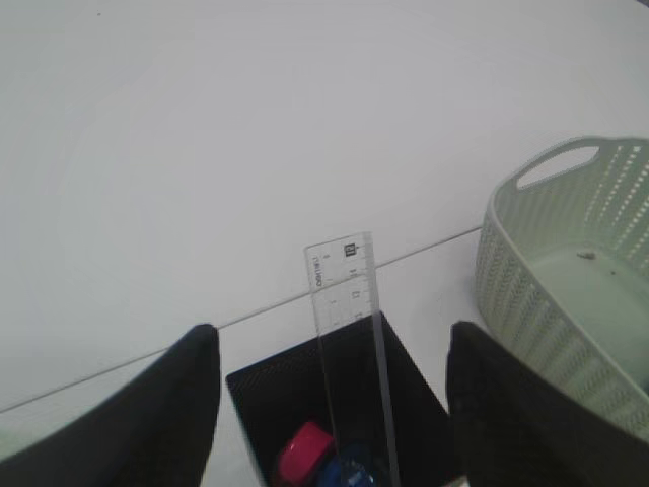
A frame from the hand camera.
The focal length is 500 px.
Only counting the approach direction, the basket at <562, 269> is forward of the fingertip plane by 0.23 m.
The horizontal offset in the image from the tool tip to the basket at <562, 269> is 0.17 m to the right.
